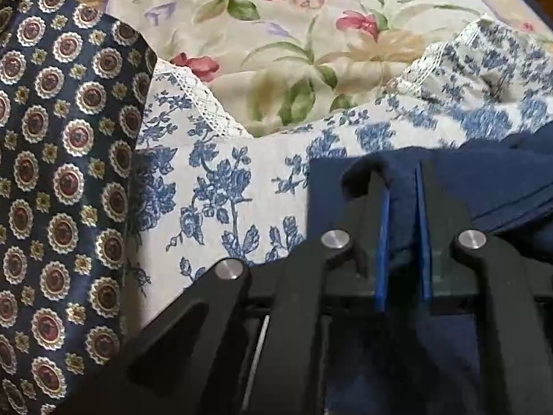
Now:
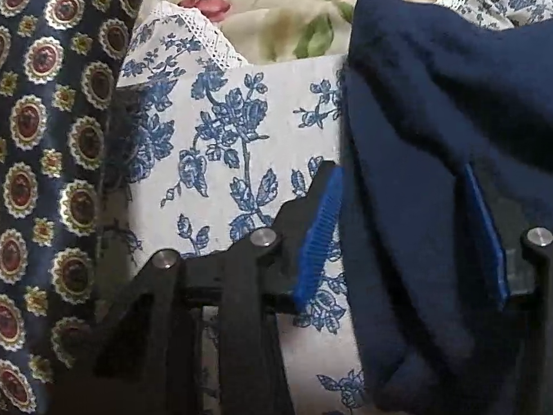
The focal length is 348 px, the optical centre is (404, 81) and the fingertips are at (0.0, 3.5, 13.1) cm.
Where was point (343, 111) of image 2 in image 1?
[311, 181]
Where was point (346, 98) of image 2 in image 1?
[313, 170]
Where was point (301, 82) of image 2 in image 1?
[278, 156]
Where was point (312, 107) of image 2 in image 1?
[286, 177]
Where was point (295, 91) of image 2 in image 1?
[273, 163]
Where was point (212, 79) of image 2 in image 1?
[206, 150]
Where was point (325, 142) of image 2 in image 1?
[296, 205]
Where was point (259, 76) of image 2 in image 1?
[244, 150]
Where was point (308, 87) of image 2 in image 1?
[283, 160]
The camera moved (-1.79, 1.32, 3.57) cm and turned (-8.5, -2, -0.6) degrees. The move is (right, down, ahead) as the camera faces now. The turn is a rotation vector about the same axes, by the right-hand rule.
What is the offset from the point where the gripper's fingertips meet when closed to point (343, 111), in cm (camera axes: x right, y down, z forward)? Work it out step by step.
In image 1: (311, 181)
Lens distortion: too large to triangulate
Depth by eye ≈ 14.8 cm
Right of the camera = (x - centre x) × depth / focal length = (343 - 404) × 14.8 / 348 = -2.6 cm
Down from the camera = (y - centre y) × depth / focal length = (111 - 81) × 14.8 / 348 = 1.3 cm
Offset = (right, down, depth) - fingertips = (-2.6, 1.3, 14.8) - (0.0, 3.5, 13.1) = (-2.6, -2.2, 1.7) cm
Between the fingers? no
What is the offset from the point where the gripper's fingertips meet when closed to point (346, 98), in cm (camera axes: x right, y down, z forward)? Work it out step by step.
In image 1: (313, 170)
Lens distortion: too large to triangulate
Depth by eye ≈ 15.2 cm
Right of the camera = (x - centre x) × depth / focal length = (346 - 404) × 15.2 / 348 = -2.5 cm
Down from the camera = (y - centre y) × depth / focal length = (98 - 81) × 15.2 / 348 = 0.7 cm
Offset = (right, down, depth) - fingertips = (-2.5, 0.7, 15.2) - (0.0, 3.5, 13.1) = (-2.5, -2.8, 2.1) cm
Between the fingers? no
